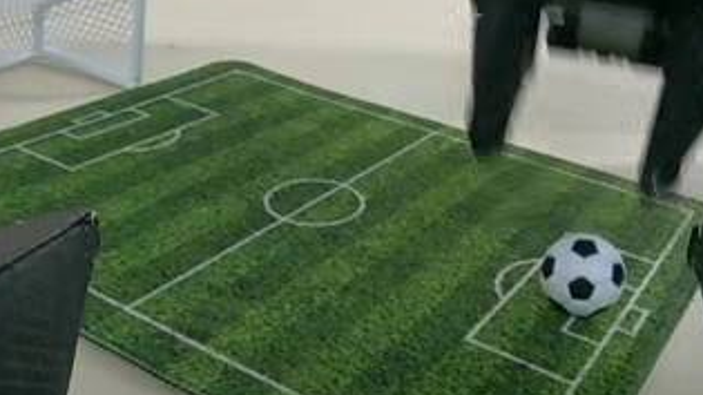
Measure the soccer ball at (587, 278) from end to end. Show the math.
True size: about 2.2 cm
Endpoints: (554, 244), (612, 303)
Apparent size = sqrt((612 - 554)^2 + (303 - 244)^2) = 83 px
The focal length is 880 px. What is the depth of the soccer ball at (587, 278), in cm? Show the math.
Depth = focal length * true size / apparent size = 880 * 2.2 / 83 = 23.3 cm
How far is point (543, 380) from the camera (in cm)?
21.0
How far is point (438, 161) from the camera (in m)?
0.33
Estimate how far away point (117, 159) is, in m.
0.30
